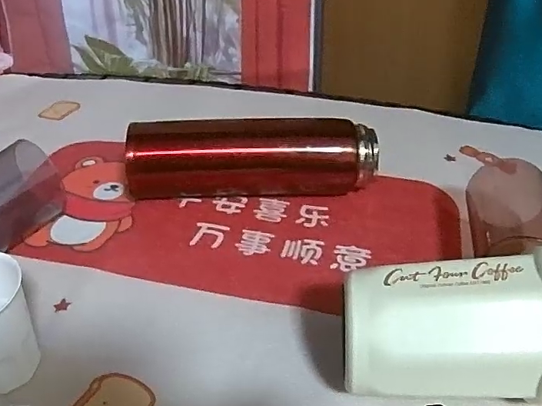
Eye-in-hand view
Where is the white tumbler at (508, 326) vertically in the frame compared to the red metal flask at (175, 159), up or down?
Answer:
down
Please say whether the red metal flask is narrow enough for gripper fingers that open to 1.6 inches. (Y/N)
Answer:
N
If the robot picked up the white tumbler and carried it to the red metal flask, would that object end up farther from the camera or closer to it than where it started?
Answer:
farther
